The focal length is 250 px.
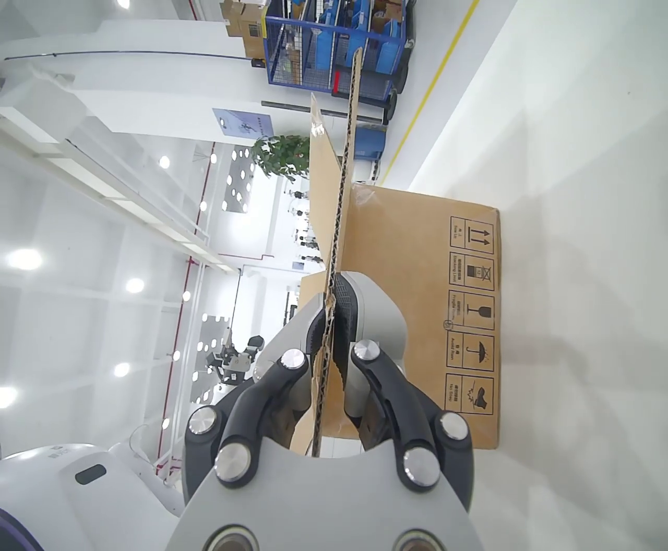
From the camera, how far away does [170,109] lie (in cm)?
310.0

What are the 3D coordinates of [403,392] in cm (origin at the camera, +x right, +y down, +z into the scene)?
(2.5, 3.7, 8.6)

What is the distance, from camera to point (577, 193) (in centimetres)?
18.1

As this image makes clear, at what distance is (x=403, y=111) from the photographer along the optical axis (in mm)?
2969

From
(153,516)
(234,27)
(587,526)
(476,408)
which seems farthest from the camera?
(234,27)

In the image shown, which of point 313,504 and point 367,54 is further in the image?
point 367,54

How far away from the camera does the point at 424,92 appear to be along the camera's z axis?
233.7cm

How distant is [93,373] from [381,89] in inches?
253.94

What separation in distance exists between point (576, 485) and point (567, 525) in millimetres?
29

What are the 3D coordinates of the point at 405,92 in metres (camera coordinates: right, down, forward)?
(0.938, -2.355, 2.982)

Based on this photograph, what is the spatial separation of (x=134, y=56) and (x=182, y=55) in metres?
0.588

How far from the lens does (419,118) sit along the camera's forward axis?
241.8cm

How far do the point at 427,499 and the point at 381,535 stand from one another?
0.015 metres

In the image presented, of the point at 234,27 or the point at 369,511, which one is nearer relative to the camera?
the point at 369,511

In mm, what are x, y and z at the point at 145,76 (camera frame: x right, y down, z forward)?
(-2238, -2528, 2816)

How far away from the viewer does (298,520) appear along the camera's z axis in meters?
0.064

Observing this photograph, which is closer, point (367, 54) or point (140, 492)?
point (140, 492)

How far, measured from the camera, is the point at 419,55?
2.551m

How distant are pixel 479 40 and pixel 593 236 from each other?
6.849 feet

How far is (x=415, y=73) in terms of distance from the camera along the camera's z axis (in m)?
2.648

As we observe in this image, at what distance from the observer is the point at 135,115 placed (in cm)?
316.9

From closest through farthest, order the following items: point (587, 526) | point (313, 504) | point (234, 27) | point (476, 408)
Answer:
point (313, 504) < point (587, 526) < point (476, 408) < point (234, 27)

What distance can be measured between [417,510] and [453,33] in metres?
2.807
